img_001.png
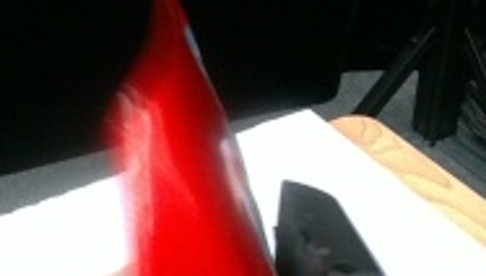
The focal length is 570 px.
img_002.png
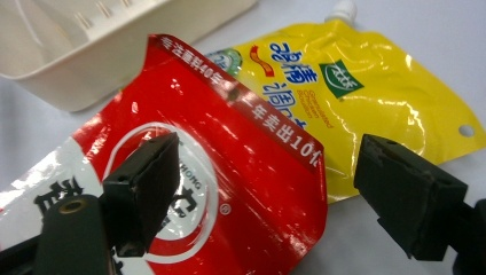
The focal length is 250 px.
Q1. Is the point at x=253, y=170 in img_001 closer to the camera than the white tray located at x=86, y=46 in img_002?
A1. nope

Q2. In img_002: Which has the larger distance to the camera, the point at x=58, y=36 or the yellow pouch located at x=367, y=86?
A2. the point at x=58, y=36

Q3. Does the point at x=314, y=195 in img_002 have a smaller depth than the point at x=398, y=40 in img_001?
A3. yep

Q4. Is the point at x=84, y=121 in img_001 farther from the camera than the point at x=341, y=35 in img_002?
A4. yep

